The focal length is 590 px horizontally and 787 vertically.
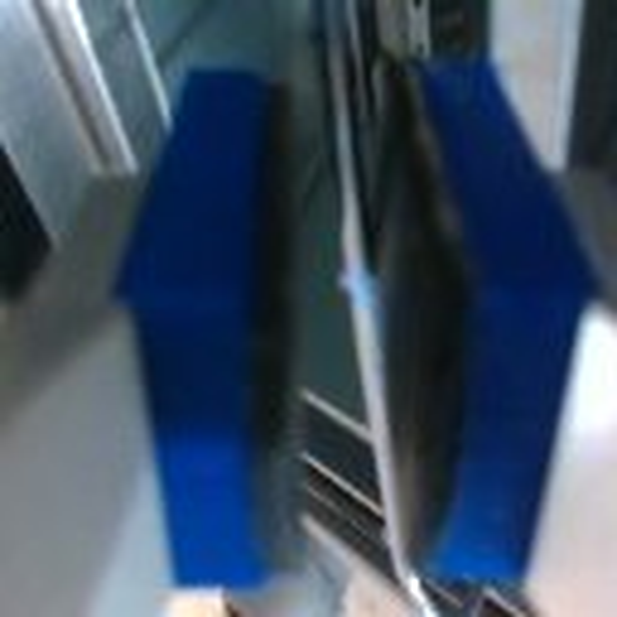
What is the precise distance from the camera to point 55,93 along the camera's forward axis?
122 mm

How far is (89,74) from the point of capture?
0.123 meters

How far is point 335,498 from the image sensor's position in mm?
151

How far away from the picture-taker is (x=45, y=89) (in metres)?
0.121

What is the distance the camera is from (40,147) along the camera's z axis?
122 mm

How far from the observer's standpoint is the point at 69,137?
0.126 m

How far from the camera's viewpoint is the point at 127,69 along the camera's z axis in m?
0.128
